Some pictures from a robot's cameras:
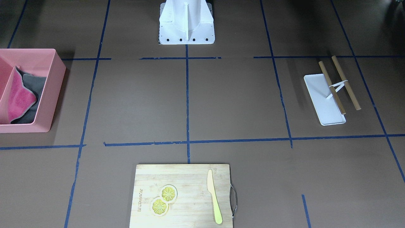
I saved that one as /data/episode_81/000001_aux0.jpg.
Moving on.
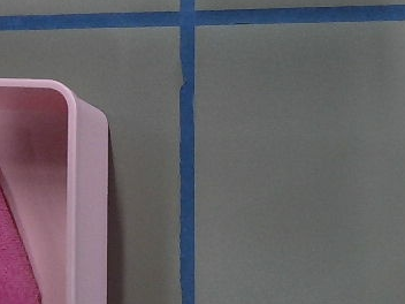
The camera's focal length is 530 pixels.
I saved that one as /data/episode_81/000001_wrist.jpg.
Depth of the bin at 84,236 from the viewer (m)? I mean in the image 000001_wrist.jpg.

around 0.292 m

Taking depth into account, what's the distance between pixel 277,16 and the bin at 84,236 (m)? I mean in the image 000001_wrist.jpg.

around 0.189 m

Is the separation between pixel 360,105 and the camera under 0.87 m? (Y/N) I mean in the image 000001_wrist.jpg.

Y

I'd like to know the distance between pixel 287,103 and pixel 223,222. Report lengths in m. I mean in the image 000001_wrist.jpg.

around 0.091 m

